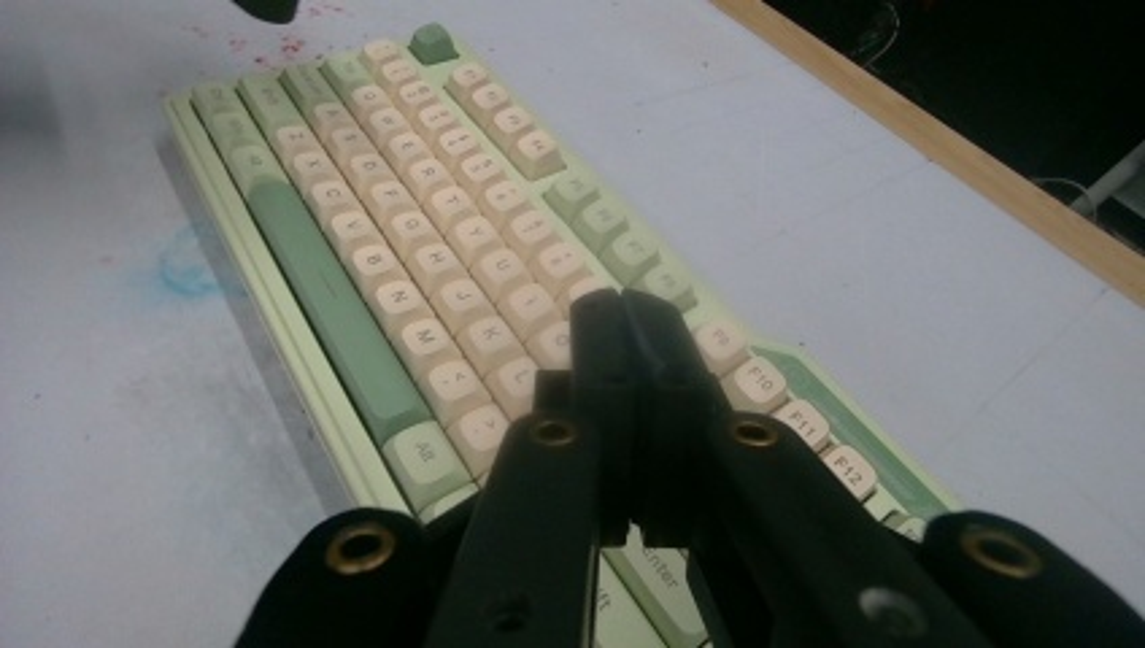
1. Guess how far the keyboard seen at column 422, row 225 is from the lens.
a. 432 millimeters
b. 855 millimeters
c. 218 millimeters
c
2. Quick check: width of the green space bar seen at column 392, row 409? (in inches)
0.7 inches.
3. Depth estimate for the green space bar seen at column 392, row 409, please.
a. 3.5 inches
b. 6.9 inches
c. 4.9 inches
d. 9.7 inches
b
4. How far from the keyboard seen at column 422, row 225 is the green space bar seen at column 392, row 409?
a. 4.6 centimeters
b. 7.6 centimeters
b
